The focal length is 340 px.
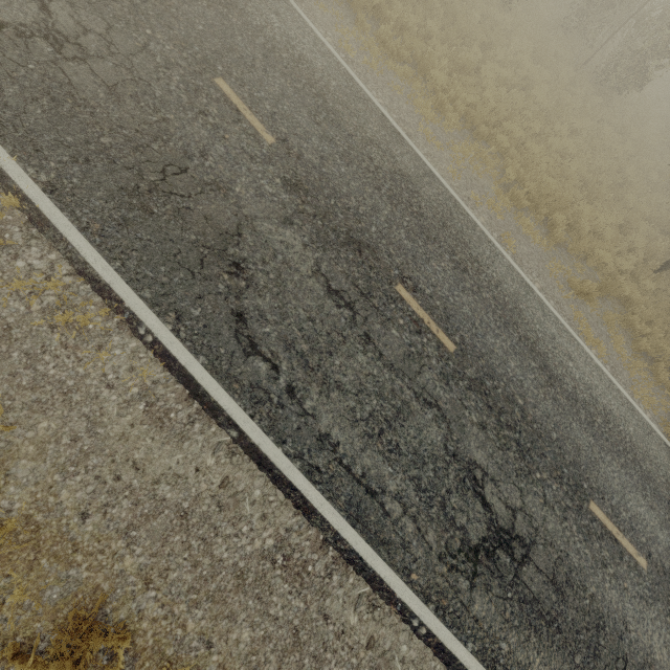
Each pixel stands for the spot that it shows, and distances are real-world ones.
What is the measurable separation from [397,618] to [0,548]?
15.5 feet

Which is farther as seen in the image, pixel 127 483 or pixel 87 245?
pixel 87 245

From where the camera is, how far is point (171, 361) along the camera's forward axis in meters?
4.41

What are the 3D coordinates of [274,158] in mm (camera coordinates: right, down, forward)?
(-1085, -3180, 6039)

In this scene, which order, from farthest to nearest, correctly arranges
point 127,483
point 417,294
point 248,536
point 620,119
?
point 620,119
point 417,294
point 248,536
point 127,483

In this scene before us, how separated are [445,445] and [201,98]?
7.24 m

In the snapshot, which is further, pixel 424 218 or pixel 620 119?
pixel 620 119

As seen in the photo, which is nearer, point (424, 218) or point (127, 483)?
point (127, 483)

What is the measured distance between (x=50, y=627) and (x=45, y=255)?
4.09 m

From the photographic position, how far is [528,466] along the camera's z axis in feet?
20.4

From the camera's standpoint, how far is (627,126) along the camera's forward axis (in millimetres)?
15227

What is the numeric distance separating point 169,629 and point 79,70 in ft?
24.9

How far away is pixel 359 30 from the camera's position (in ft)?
29.9

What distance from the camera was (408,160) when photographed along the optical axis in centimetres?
786

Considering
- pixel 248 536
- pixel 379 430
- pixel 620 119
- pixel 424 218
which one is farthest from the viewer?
pixel 620 119

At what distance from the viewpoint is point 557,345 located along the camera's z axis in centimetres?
793

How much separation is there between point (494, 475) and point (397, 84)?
32.4 feet

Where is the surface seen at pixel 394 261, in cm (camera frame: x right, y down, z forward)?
(114, -143, 647)

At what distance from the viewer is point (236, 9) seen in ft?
22.7

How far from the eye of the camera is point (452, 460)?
5586mm

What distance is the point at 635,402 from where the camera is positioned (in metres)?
8.92

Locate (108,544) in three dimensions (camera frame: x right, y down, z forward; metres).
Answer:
(-2.48, 2.29, 3.66)

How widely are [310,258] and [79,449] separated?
13.3 feet
